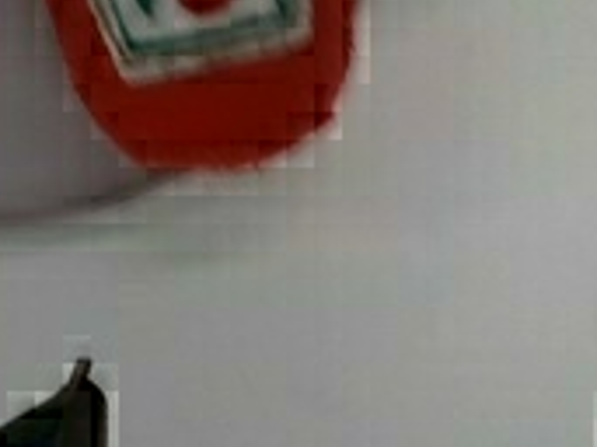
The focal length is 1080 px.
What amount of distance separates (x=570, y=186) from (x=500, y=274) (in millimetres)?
28

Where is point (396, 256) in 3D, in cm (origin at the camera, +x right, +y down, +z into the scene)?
(2.5, 0.8, 28.1)

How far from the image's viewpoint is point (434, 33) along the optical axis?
284 millimetres

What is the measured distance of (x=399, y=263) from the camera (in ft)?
0.92

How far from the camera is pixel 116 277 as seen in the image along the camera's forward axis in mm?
273

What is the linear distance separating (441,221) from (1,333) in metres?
0.12

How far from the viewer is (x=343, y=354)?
0.910 ft

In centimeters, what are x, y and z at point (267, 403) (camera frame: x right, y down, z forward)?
(-0.8, 4.5, 27.4)

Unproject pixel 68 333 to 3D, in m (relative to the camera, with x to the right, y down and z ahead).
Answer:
(-0.059, 0.028, 0.271)

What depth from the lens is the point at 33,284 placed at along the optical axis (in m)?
0.27

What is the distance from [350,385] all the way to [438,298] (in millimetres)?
31

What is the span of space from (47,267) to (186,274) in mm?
36

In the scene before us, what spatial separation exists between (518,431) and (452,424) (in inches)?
0.64

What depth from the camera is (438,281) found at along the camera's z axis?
0.28 m

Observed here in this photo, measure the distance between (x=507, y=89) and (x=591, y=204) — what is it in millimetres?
36

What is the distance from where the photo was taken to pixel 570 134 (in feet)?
0.94

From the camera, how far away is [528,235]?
0.934ft

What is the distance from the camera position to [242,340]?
0.28m
